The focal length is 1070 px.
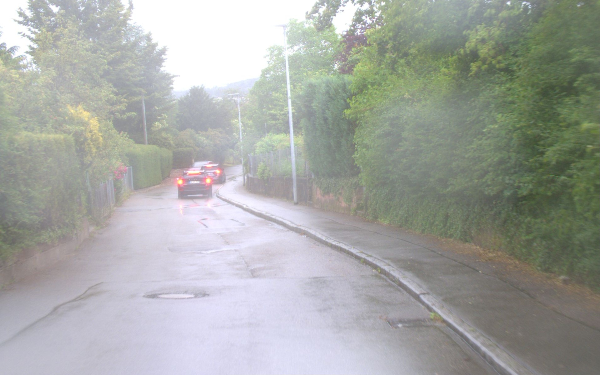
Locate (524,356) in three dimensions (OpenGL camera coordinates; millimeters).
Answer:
(1669, -1264, -7892)

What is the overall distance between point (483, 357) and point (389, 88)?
593 inches

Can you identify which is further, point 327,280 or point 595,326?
point 327,280

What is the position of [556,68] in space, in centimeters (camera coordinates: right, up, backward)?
(265, 118, -1101)

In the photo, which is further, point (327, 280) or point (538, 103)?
point (327, 280)

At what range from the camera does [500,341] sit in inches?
340

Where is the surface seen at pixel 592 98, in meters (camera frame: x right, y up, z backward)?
(2.96, 0.85, -10.77)

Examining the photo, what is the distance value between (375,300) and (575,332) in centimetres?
357

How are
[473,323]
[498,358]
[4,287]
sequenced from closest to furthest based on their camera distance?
[498,358], [473,323], [4,287]

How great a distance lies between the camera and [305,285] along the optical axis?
14.0 metres

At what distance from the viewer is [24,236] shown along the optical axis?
1453cm

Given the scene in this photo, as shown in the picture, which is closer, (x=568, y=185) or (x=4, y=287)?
(x=568, y=185)

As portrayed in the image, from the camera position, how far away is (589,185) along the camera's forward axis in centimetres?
994

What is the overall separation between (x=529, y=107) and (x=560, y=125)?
15.5 inches

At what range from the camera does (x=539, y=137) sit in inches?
419

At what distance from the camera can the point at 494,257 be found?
14884 mm

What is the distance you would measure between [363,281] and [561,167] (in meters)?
4.11

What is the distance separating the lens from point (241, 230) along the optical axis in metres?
26.5

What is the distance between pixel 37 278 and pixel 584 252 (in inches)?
322

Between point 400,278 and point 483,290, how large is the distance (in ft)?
7.47

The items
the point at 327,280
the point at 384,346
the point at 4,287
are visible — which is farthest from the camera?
the point at 327,280

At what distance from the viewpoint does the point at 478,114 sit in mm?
15299

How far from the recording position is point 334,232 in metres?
22.1
